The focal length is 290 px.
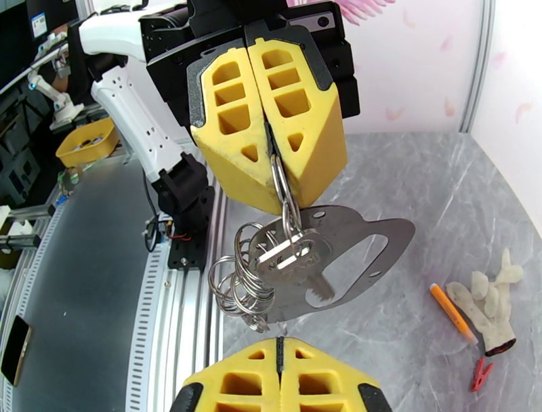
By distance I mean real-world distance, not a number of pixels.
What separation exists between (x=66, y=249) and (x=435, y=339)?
2.442 ft

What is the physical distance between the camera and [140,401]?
30.2 centimetres

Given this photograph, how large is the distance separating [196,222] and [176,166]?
0.115 meters

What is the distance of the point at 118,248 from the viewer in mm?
502

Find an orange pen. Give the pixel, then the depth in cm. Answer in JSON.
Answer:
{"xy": [450, 312], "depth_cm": 36.1}

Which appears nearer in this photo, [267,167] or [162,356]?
[267,167]

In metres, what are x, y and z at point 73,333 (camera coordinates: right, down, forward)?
(-0.370, 0.227, 0.367)

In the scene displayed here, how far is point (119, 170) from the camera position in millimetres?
678

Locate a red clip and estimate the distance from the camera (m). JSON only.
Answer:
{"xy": [482, 375], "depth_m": 0.273}

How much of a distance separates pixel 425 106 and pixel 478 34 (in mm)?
313

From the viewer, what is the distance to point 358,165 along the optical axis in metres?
0.627

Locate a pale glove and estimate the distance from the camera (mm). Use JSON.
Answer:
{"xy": [485, 305], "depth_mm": 339}

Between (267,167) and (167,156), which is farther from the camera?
(167,156)

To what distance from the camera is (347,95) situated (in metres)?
0.142

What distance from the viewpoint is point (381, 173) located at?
1.975 feet

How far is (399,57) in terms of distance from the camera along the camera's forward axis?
0.610 meters

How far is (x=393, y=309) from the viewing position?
15.39 inches

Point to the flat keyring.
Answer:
(352, 223)

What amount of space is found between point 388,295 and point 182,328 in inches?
12.70

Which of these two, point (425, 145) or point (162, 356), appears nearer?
point (162, 356)

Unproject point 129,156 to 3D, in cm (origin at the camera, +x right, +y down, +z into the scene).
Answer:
(-41.8, -14.3, 71.6)

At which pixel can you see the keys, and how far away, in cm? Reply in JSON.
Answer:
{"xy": [285, 254], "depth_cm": 8.8}
